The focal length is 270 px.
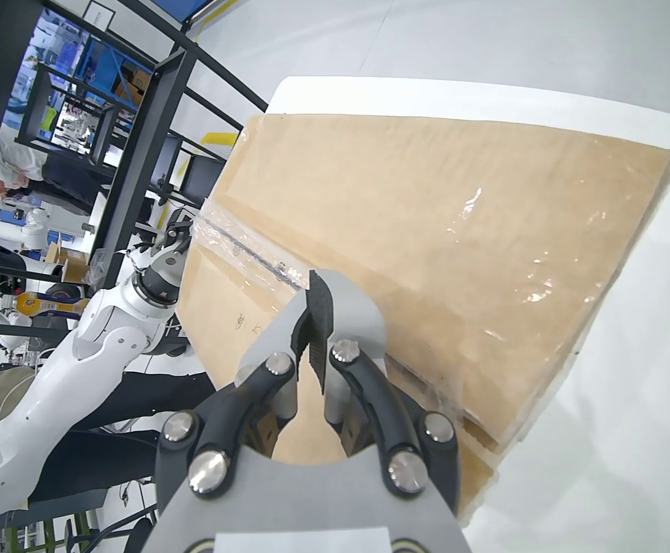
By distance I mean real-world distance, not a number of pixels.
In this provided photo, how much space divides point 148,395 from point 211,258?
2.673 ft

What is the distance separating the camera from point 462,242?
12.5 cm

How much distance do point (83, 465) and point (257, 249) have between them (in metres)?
0.830

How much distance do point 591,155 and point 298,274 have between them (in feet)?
0.510

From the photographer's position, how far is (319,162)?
7.62 inches

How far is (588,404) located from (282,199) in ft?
0.937

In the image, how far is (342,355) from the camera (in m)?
0.080

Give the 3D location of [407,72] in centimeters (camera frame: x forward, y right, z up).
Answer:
(104.5, 28.6, 80.5)

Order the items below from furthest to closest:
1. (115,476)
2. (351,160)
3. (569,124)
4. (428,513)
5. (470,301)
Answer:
(115,476), (569,124), (351,160), (470,301), (428,513)

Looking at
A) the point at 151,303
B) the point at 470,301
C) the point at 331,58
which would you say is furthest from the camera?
the point at 331,58

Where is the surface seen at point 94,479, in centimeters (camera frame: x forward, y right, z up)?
(59.4, -59.9, -50.9)

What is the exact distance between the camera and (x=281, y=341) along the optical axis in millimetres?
92

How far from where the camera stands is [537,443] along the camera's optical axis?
216mm

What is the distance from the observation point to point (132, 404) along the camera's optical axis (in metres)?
0.753

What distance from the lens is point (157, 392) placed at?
827 millimetres

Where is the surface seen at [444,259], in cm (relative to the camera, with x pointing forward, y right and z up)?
(12.8, 5.1, 0.7)

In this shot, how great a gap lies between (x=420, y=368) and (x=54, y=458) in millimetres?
901

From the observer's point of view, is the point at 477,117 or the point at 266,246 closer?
the point at 266,246

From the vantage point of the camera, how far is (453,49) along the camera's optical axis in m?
0.949

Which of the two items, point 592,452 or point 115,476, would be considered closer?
point 592,452

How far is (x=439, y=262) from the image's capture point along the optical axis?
13.0 cm

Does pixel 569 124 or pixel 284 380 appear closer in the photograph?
pixel 284 380

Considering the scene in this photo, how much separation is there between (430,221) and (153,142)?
73.4cm
